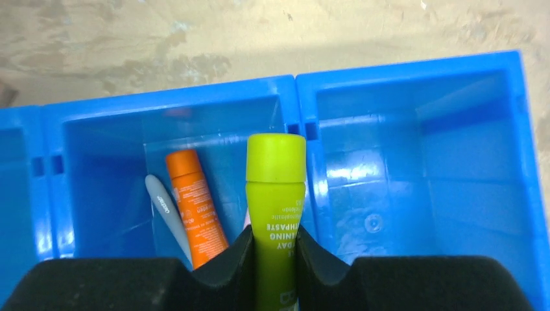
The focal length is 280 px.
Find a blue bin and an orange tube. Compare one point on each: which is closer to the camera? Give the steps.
Blue bin: at (415, 84), depth ≈ 19.2 cm
Orange tube: at (194, 207), depth ≈ 24.5 cm
Depths: 19.2 < 24.5
Answer: blue bin
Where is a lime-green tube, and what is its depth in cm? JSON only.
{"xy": [275, 188], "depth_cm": 12.1}
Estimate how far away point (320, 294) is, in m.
0.069
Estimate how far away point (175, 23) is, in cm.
28.3
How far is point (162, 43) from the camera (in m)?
0.282
